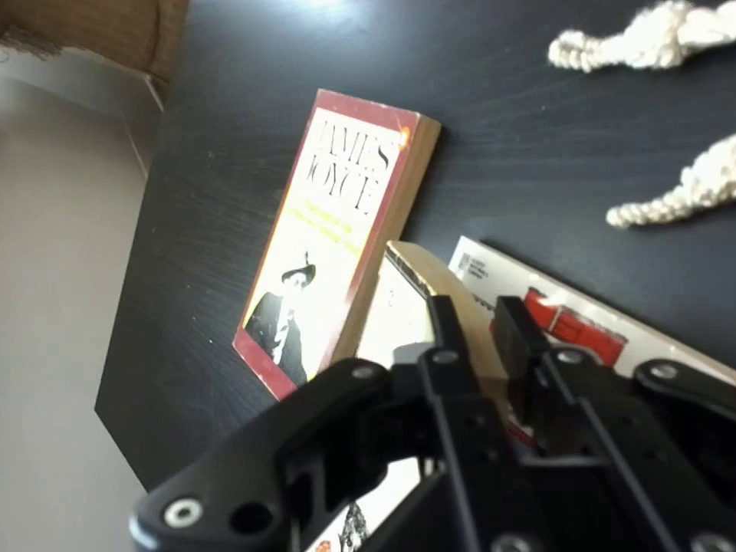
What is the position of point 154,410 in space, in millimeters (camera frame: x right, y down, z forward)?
(-193, 121, 508)

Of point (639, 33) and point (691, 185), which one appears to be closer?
point (691, 185)

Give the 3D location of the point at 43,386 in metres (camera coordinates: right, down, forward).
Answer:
(-0.445, 0.151, 0.772)

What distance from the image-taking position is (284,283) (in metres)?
0.351

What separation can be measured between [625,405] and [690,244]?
0.114 meters

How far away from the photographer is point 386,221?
11.47 inches

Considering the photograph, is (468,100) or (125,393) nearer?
(468,100)

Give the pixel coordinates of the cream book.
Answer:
(397, 314)

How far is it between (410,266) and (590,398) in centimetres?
10.7

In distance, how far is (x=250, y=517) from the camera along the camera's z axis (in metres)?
0.086

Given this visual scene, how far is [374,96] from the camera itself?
0.334 metres

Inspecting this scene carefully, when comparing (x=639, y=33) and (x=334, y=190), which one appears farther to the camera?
(x=334, y=190)

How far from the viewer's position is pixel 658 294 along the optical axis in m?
0.196

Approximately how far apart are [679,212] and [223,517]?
0.566ft

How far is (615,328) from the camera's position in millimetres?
197

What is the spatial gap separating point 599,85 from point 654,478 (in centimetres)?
18.4

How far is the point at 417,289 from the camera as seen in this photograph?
194mm

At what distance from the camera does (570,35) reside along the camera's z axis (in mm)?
229
